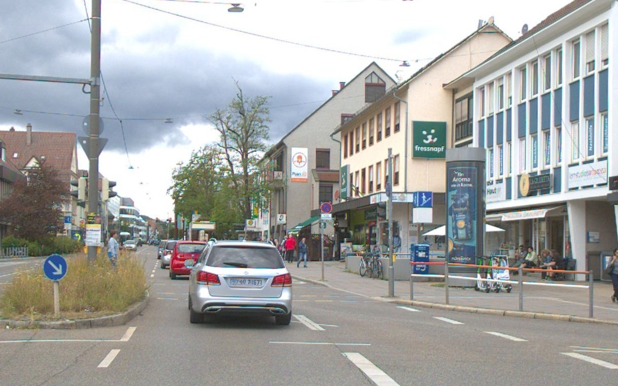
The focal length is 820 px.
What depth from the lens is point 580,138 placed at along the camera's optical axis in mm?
33049

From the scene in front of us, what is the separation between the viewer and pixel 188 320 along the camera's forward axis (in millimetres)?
14510

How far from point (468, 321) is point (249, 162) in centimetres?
5859

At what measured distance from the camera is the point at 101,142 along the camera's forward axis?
73.3 feet

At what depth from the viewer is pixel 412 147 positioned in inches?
1838

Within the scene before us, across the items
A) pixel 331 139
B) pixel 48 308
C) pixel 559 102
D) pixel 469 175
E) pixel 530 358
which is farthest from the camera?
pixel 331 139

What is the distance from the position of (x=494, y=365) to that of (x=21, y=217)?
6877cm

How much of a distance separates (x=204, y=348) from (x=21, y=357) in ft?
8.04

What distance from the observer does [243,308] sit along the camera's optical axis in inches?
533

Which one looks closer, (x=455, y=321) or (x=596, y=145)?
(x=455, y=321)

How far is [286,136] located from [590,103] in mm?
45104

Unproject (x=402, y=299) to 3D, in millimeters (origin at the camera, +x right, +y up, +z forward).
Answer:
(2442, -2668, 21534)

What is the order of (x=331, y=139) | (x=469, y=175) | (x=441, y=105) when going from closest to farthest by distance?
(x=469, y=175), (x=441, y=105), (x=331, y=139)

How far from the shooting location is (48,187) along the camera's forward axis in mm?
76629

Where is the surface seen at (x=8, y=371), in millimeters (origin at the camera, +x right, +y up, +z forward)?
(-3260, -1840, 8750)

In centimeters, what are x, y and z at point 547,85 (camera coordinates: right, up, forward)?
(1044, 445, 3639)

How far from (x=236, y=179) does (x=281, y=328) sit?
60.5 m

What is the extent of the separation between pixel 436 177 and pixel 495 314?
29141 mm

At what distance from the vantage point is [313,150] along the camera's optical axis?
75.8 m

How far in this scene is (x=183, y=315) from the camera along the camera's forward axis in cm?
1568

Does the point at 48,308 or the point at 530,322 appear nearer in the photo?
the point at 48,308

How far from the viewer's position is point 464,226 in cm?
2941

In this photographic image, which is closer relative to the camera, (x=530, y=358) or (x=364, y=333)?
(x=530, y=358)
